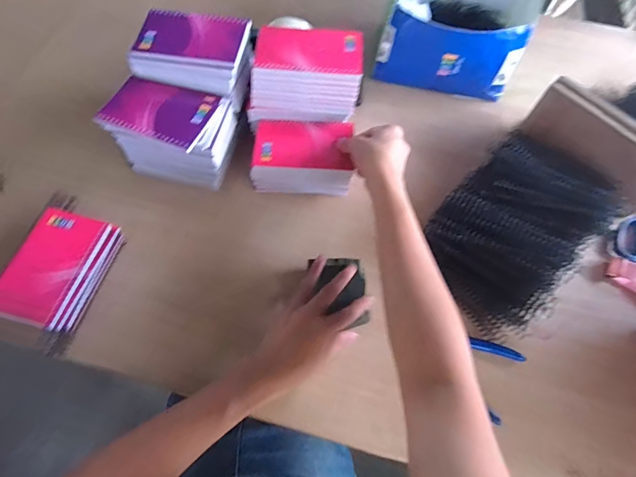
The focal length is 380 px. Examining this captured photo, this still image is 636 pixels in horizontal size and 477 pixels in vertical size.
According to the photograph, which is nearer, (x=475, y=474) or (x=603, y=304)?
(x=475, y=474)

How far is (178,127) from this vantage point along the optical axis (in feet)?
1.508

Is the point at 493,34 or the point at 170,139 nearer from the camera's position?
the point at 170,139

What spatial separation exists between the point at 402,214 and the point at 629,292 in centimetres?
38.0

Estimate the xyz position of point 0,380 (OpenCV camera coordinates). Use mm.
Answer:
(-1169, 517, 1419)

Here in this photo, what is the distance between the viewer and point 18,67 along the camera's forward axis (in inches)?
28.01

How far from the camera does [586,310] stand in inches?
19.65

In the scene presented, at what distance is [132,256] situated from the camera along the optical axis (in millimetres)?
508

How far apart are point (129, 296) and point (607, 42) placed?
1005mm

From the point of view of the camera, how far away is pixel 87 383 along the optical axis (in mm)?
1352

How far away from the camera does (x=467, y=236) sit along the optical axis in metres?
0.477

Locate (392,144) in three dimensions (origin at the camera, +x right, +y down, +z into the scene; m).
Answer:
(0.085, -0.110, 0.442)

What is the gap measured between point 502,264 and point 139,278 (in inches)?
17.94

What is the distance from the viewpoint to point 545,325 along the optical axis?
49.1cm

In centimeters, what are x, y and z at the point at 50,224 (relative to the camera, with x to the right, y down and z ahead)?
(-32.8, -1.8, 46.6)

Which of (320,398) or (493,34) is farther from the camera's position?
(493,34)

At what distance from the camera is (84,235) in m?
0.464

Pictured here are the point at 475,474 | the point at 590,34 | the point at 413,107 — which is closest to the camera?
the point at 475,474

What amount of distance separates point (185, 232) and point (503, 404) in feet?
1.470

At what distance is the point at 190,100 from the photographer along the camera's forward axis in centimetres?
48.2

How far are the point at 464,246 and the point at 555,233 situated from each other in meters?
0.106

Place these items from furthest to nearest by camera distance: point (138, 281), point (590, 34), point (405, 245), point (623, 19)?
point (623, 19) > point (590, 34) > point (138, 281) > point (405, 245)

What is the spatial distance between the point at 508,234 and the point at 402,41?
335 mm
